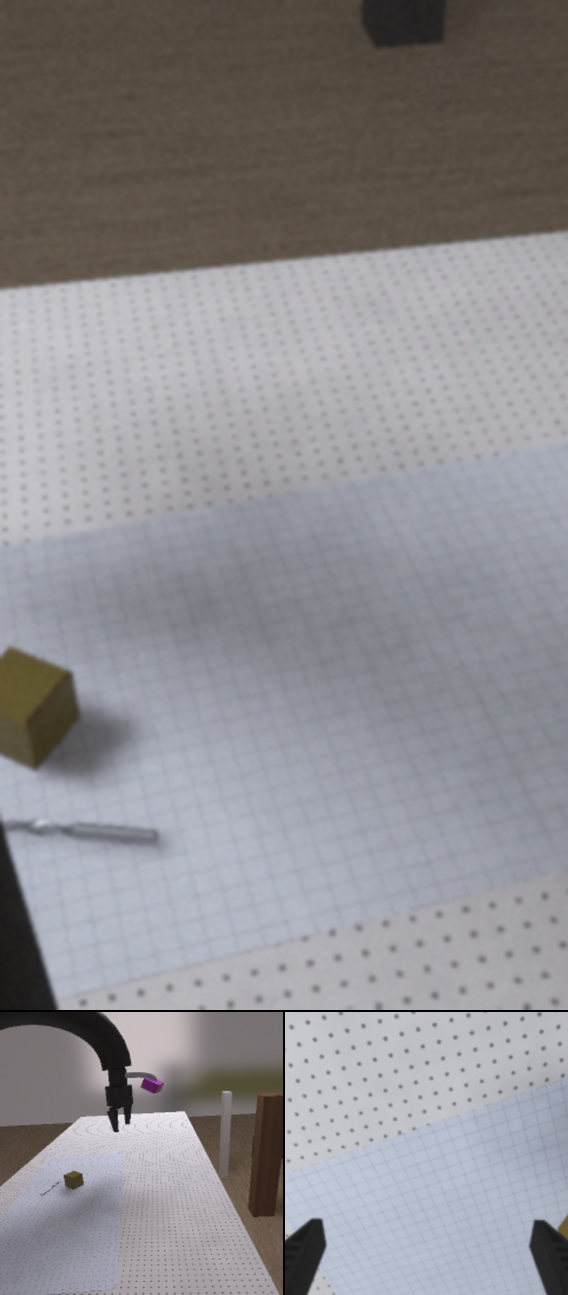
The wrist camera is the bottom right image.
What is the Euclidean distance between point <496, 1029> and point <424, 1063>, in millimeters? About 48 millimeters, straight-line.
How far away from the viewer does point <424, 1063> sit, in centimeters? I'd estimate 21.0 centimeters.
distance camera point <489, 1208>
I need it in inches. Point <489, 1208> sits about 10.3 inches away.
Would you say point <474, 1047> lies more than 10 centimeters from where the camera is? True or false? True
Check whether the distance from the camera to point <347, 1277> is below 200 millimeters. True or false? False
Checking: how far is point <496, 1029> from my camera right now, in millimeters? I'd estimate 200 millimeters.
